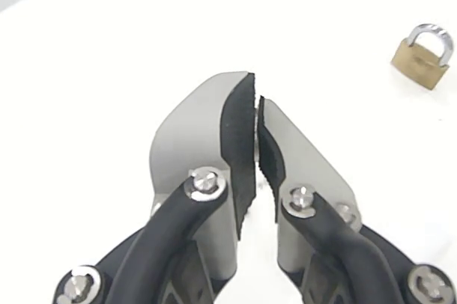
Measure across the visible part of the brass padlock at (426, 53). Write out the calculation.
Real size ≈ 4.5 cm
Endpoints: (403, 38), (448, 68)
Apparent size = √((448 - 403)² + (68 - 38)²) = 54 px
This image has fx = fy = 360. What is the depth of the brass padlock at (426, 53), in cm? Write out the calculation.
Depth = focal length · real size / apparent size = 360 · 4.5 / 54 = 30.0 cm
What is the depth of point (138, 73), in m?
0.34
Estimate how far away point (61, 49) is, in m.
0.35
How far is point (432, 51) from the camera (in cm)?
31.4
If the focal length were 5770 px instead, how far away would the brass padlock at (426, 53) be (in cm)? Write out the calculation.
Depth = focal length · real size / apparent size = 5770 · 4.5 / 54 = 480.8 cm
